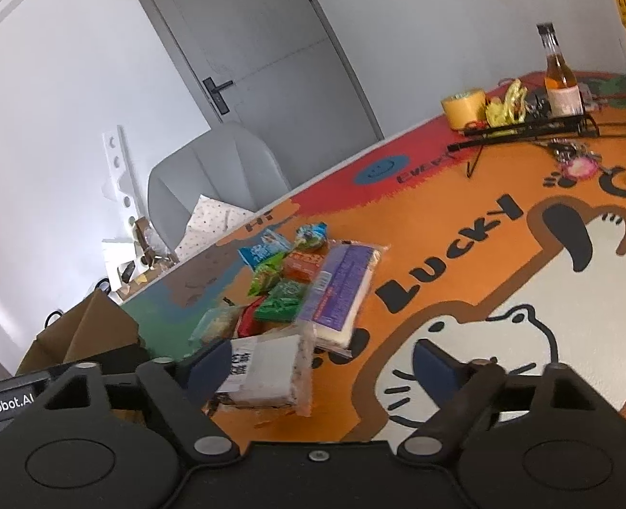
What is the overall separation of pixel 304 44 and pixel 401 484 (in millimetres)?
2120

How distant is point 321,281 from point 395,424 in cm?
13.8

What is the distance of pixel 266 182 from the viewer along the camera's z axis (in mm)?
1131

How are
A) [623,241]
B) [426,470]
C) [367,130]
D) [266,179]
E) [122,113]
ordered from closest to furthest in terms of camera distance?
[426,470] < [623,241] < [266,179] < [122,113] < [367,130]

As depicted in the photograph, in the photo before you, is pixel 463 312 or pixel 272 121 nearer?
pixel 463 312

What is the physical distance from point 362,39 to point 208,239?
1232mm

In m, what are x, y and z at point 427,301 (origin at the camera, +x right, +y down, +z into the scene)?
(0.090, 0.037, 0.271)

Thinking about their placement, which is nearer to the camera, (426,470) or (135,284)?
(426,470)

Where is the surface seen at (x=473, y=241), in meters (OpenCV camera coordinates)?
(0.144, -0.012, 0.300)

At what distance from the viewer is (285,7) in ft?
5.466

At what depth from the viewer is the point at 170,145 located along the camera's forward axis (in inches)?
72.02

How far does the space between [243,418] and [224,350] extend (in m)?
0.161

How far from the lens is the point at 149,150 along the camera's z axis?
1.807 m

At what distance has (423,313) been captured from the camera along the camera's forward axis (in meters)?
0.263

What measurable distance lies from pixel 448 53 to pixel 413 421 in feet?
3.928

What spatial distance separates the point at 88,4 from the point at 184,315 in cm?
209.2

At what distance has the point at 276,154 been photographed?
1.997 meters

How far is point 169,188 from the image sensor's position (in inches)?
44.89

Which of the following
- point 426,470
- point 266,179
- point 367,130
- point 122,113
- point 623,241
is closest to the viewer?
point 426,470

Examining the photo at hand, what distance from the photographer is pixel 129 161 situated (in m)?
1.796

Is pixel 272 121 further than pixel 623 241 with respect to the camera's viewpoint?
Yes

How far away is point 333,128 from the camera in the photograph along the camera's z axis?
201.4cm

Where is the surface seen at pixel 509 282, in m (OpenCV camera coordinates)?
(0.148, 0.021, 0.241)
